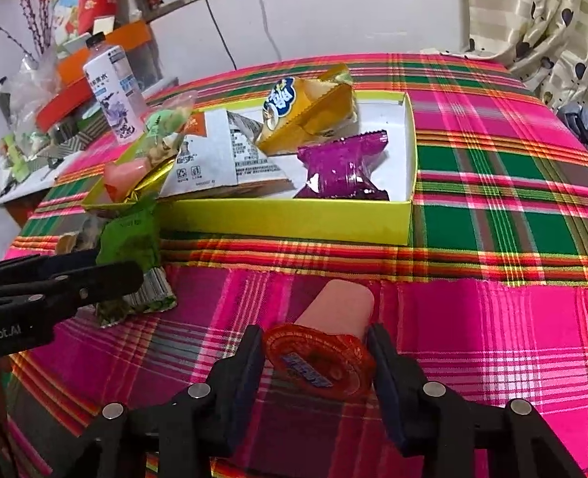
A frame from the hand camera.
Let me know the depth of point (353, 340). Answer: The depth is 9.4 centimetres.
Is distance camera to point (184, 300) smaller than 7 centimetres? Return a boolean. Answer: False
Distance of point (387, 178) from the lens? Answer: About 20.2 centimetres from the camera.
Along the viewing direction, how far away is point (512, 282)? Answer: It's 12.9 centimetres away.
